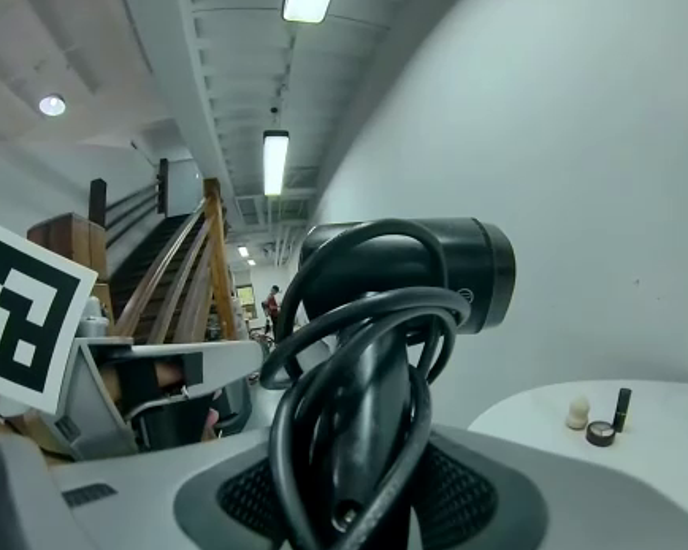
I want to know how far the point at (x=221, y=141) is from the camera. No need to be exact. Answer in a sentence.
The point at (x=221, y=141) appears at a camera distance of 2.17 metres.

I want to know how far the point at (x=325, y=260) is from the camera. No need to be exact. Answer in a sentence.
The point at (x=325, y=260) appears at a camera distance of 0.10 metres.

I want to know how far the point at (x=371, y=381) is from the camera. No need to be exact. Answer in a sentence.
The point at (x=371, y=381) appears at a camera distance of 0.09 metres.

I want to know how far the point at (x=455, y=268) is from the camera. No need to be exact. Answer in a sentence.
The point at (x=455, y=268) appears at a camera distance of 0.11 metres.

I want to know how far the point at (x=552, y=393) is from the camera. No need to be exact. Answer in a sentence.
The point at (x=552, y=393) appears at a camera distance of 0.38 metres.

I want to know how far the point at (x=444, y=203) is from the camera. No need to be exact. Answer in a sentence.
The point at (x=444, y=203) appears at a camera distance of 1.03 metres.

